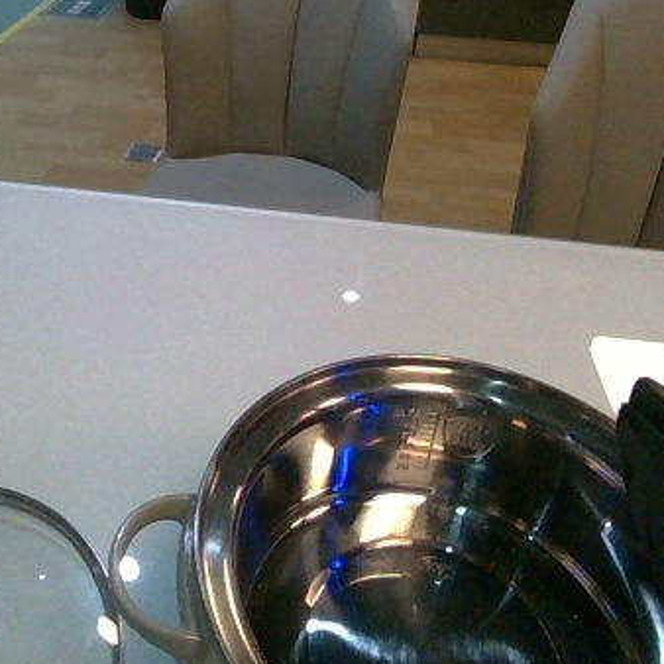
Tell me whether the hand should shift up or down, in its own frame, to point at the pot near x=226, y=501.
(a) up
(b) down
b
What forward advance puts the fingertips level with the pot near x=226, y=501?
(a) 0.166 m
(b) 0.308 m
a
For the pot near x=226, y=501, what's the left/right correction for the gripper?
0.006 m left
